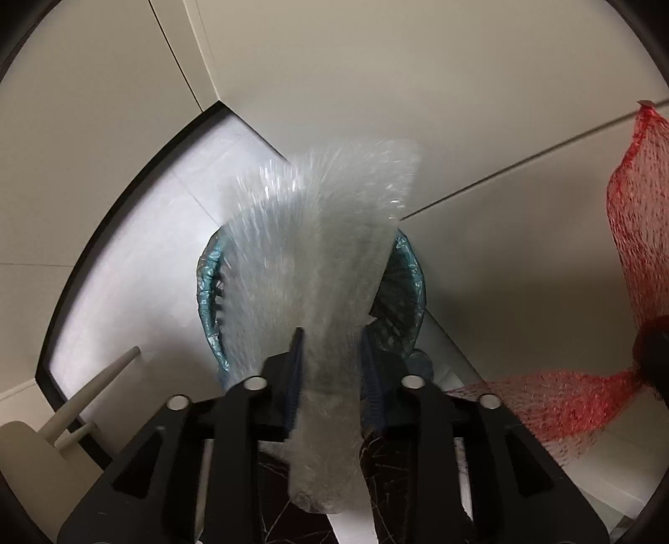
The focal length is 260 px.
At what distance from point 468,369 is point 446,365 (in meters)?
0.084

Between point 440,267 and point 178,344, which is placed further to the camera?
point 178,344

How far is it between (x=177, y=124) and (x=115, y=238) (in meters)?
0.361

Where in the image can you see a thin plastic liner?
(412,288)

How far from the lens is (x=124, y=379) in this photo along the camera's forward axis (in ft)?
1.619

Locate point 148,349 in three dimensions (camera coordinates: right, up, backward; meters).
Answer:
(-0.466, -0.186, -0.512)

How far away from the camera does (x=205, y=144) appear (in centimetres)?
51.9

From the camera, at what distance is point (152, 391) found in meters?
0.510

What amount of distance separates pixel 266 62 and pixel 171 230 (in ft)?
1.479

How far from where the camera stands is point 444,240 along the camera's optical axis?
24.7 centimetres

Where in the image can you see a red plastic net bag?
(636,234)

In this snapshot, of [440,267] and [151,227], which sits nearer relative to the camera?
[440,267]

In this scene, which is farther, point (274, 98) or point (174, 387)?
point (174, 387)

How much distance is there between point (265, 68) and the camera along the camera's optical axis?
227 millimetres

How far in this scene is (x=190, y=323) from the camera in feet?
1.746

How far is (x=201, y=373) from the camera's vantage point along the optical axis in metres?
0.535

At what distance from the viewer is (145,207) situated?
502 mm

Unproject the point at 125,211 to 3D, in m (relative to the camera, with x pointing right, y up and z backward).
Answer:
(-0.532, 0.164, -0.491)

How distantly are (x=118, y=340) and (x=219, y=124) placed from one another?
0.623 m
